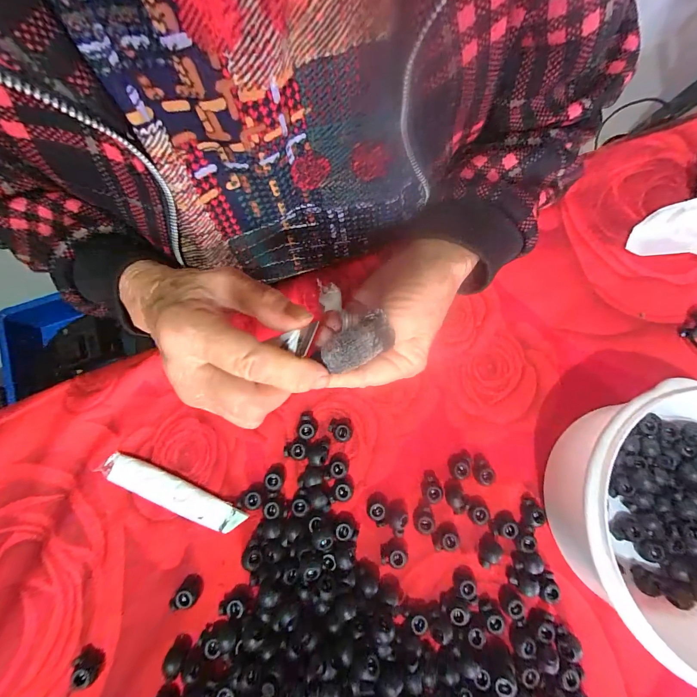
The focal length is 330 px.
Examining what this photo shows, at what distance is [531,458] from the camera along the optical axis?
261 mm

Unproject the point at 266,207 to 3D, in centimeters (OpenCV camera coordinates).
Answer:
(-5.2, -9.1, 21.3)

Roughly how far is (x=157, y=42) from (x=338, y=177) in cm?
10.6

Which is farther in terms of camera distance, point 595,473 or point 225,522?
point 225,522

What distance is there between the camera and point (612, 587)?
18.0 centimetres

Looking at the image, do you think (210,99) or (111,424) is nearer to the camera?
(210,99)

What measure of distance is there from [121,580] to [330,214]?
300mm

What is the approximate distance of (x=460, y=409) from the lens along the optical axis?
27.5cm

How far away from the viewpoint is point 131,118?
0.483ft

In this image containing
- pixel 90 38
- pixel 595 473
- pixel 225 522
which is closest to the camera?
pixel 90 38

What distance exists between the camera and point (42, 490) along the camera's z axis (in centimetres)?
24.4

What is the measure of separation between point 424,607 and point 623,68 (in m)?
0.399

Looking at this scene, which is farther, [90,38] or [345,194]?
[345,194]

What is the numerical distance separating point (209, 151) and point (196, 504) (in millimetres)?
230

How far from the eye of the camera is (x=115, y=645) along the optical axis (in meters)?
0.227

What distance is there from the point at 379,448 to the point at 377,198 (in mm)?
187

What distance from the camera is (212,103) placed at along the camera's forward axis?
0.149 m

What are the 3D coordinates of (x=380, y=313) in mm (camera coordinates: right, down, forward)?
(19, -21, 197)

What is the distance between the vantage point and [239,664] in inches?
8.26

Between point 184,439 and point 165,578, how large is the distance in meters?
0.096

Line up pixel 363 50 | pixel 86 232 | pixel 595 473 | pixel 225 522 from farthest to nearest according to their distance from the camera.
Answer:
pixel 225 522
pixel 86 232
pixel 595 473
pixel 363 50

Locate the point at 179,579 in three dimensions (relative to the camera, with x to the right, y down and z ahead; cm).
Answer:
(-12.1, 16.6, 23.7)

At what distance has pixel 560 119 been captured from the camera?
0.754 ft
